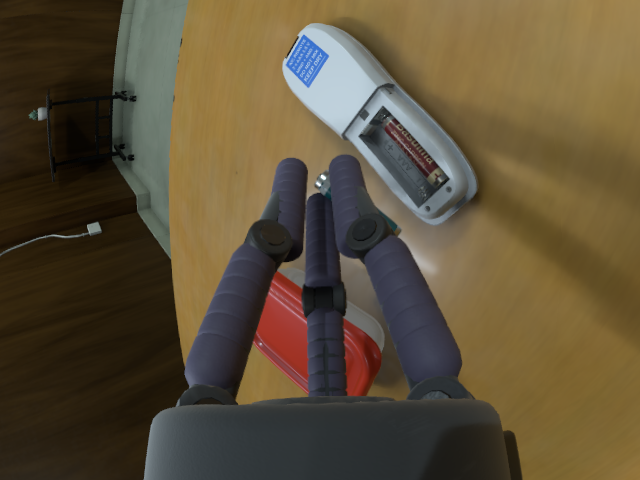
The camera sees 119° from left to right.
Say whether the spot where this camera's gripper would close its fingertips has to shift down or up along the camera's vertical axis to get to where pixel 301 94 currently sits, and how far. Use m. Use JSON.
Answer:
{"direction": "up", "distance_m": 0.070}

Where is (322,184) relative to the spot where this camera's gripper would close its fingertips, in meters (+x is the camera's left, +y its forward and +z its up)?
(-0.001, 0.005, 0.005)

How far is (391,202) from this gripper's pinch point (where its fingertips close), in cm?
6.5

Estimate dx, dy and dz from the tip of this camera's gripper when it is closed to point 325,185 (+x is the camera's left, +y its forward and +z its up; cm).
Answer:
(-0.3, 0.4, 0.5)

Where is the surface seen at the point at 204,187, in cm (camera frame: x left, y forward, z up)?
(13.1, 32.9, 6.0)

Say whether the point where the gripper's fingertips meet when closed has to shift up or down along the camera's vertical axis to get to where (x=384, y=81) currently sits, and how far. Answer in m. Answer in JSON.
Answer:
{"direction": "up", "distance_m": 0.063}

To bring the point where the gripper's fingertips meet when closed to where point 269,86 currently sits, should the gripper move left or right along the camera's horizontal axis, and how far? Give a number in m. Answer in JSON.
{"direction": "left", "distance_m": 0.040}

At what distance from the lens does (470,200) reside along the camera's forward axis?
14.5 cm

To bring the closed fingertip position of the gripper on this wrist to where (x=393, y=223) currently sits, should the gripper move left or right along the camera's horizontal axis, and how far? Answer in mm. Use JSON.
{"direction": "right", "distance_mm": 33}

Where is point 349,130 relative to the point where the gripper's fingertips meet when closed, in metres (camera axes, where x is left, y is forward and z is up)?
(-0.017, 0.033, 0.042)

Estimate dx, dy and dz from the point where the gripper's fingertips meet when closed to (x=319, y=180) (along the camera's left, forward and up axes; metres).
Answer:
(0.000, 0.004, 0.007)

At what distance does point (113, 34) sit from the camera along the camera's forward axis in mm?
1550

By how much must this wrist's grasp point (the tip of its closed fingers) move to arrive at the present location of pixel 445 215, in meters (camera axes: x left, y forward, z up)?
(-0.065, 0.020, -0.006)

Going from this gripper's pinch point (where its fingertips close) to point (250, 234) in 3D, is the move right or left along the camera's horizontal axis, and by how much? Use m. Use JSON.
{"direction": "left", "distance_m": 0.020}

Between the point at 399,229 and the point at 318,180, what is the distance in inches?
1.64

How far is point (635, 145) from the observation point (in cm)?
7.9

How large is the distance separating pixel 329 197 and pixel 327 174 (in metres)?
0.010

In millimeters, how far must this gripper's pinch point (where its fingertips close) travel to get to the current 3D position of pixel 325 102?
70

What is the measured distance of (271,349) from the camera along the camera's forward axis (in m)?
0.248
